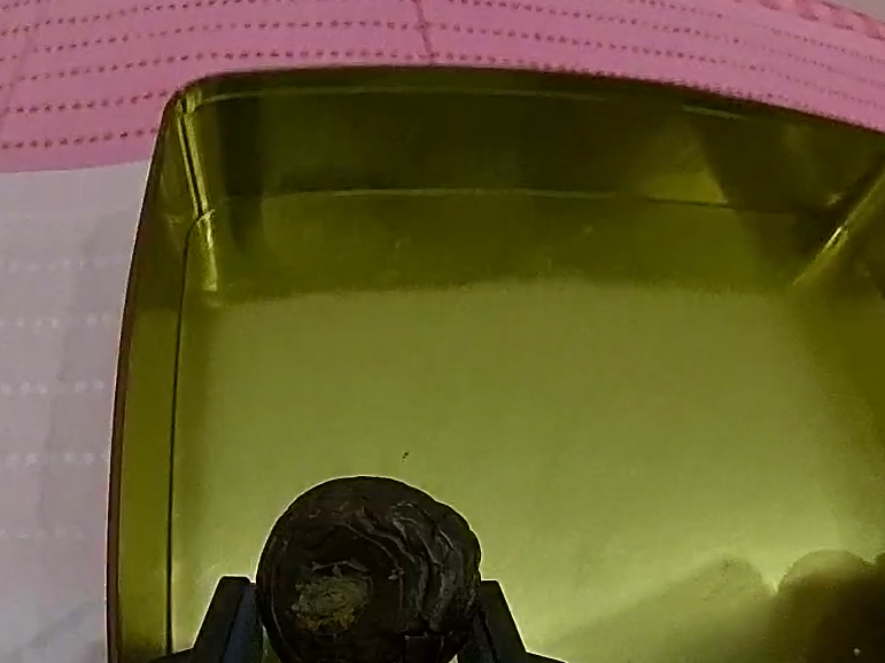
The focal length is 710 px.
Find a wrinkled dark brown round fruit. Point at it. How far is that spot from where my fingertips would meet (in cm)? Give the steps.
Where the fingertips would meet: at (358, 599), depth ~ 13.1 cm
Wrinkled dark brown round fruit: at (367, 572), depth ~ 10.9 cm
Ahead = object depth - fingertip depth = 10.9 - 13.1 = -2.2 cm
Right of the fingertips ~ 0.1 cm
Down from the fingertips ~ -1.0 cm
Straight-line distance = sqrt(ahead**2 + right**2 + down**2) = sqrt((-2.2)**2 + 0.1**2 + (-1.0)**2) = 2.4 cm
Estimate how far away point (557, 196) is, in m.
0.204
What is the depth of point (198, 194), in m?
0.183
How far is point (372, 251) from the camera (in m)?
0.195
